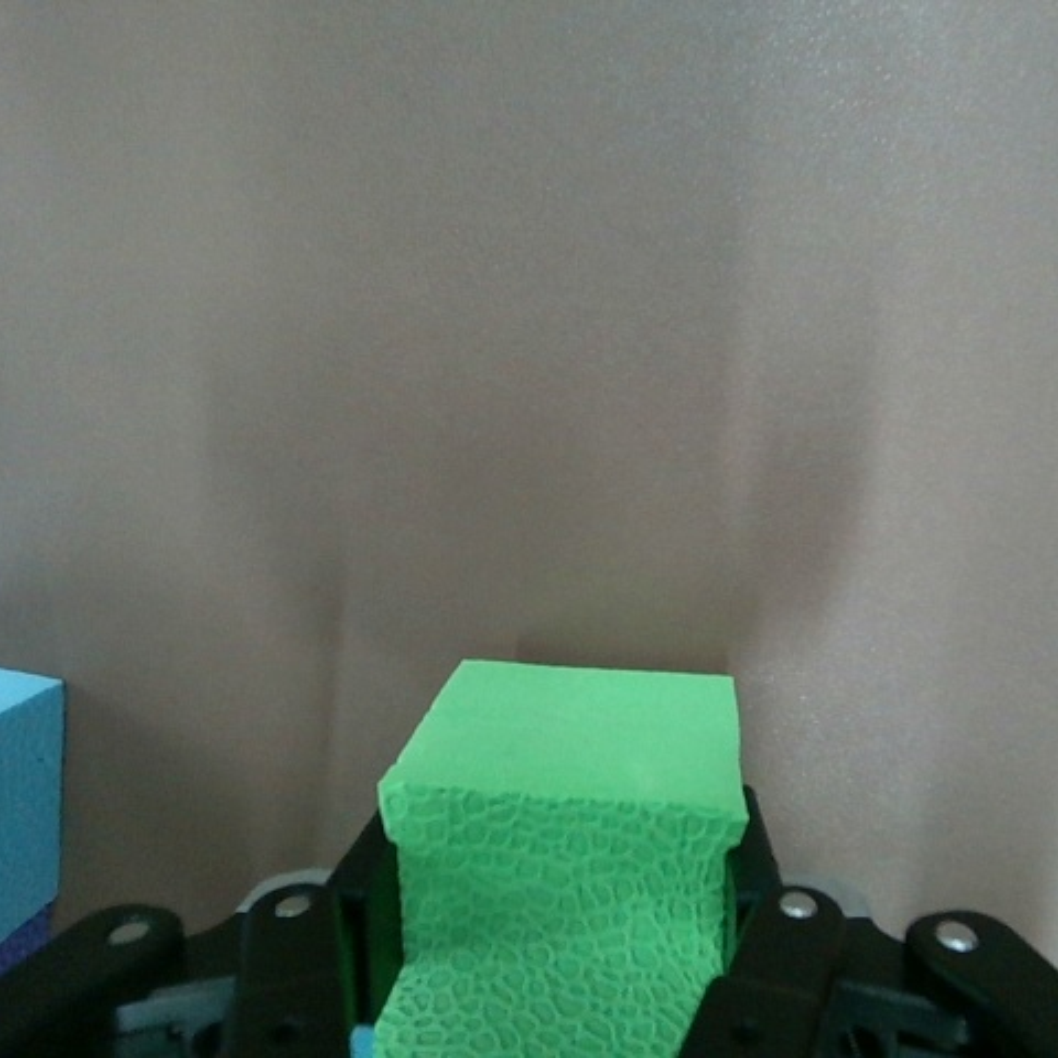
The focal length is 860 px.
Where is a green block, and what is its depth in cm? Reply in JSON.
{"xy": [565, 803], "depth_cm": 13.1}
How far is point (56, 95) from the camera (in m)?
0.184
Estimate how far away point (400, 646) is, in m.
0.199
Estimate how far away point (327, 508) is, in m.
0.195
